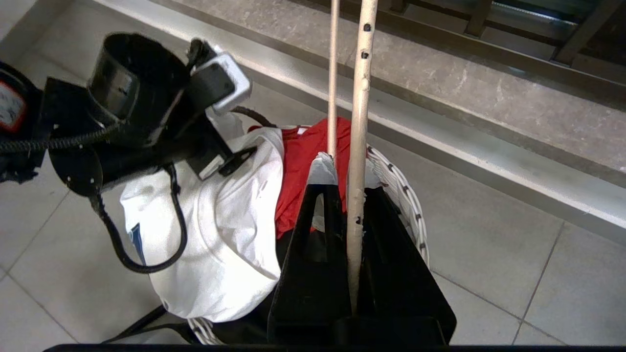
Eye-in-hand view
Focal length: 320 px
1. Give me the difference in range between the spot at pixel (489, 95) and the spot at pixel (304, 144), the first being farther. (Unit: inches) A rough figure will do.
3 inches
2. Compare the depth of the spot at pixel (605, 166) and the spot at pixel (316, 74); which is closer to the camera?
the spot at pixel (605, 166)
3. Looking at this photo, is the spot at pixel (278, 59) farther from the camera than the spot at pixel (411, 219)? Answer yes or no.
yes
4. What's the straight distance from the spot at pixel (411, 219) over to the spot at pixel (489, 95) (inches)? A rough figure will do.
10 inches
